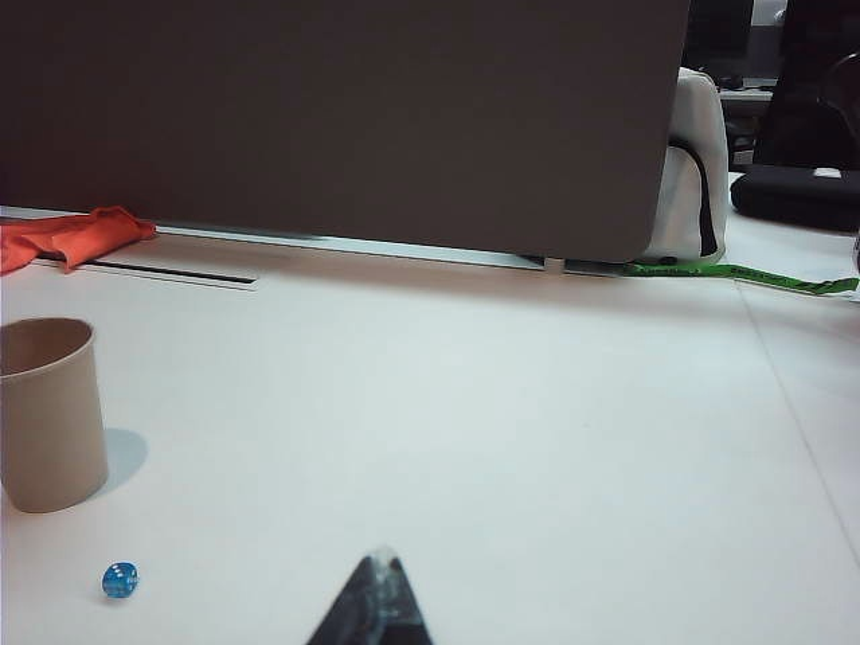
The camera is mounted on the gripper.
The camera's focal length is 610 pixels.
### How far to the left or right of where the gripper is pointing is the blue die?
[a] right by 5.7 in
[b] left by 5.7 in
[b]

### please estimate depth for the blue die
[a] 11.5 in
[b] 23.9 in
[a]

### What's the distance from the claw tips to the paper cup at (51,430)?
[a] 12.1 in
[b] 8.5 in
[a]

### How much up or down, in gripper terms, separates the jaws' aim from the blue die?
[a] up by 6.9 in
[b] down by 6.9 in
[b]

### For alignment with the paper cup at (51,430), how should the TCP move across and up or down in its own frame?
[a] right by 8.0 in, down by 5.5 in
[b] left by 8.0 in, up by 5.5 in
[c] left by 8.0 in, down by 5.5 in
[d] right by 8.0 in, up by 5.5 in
[c]

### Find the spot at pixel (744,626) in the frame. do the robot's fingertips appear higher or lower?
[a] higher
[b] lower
[a]

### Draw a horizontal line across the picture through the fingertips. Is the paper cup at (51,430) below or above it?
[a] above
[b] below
[a]

